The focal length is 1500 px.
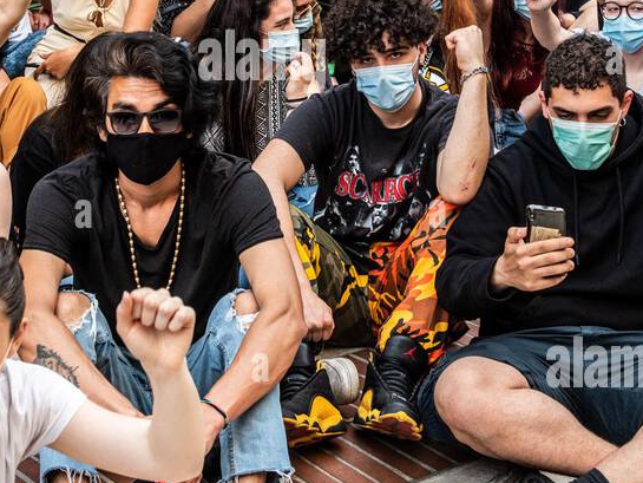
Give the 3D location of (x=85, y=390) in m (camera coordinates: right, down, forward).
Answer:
(-0.61, 0.38, 3.92)

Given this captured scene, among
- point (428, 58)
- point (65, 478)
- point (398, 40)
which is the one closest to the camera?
point (65, 478)

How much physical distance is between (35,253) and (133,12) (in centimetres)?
262

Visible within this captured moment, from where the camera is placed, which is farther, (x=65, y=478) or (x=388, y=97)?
(x=388, y=97)

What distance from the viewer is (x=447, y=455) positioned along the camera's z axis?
462 cm

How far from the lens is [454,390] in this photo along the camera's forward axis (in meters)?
4.30

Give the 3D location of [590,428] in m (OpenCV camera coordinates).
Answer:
(0.77, 0.53, 4.38)

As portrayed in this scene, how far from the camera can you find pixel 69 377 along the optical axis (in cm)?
393

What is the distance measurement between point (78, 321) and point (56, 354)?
0.16m

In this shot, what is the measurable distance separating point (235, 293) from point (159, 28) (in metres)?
3.40

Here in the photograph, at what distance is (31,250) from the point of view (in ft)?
13.4

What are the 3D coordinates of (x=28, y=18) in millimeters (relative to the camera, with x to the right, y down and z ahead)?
(-1327, -1009, 6713)

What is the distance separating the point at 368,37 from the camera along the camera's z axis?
4.96 m

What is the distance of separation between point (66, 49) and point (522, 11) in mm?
1956

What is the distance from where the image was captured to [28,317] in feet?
13.1

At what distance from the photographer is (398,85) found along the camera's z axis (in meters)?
5.00

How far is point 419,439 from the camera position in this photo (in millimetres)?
4663

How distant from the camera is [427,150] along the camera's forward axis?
5096mm

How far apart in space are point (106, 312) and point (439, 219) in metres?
1.22

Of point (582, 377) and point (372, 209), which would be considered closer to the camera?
point (582, 377)

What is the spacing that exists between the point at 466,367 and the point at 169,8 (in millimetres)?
3808

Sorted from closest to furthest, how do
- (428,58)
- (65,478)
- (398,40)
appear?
1. (65,478)
2. (398,40)
3. (428,58)
